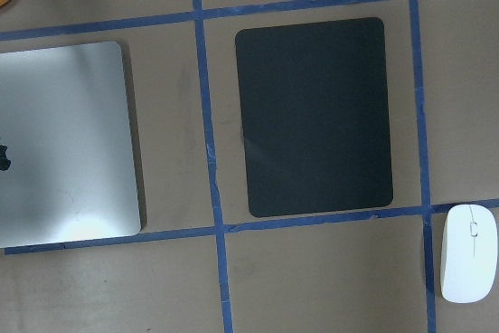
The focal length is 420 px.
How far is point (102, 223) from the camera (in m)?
0.476
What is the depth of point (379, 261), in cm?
48.6
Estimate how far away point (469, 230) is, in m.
0.466
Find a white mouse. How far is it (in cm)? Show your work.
Location: (468, 251)
Edges: (466, 302), (472, 204)
Apparent span = √((472 − 466)² + (302 − 204)²) = 98 px
Actual span ≈ 11.2 cm
Depth = focal length × actual span / apparent span = 420 × 11.2 / 98 = 48.0 cm
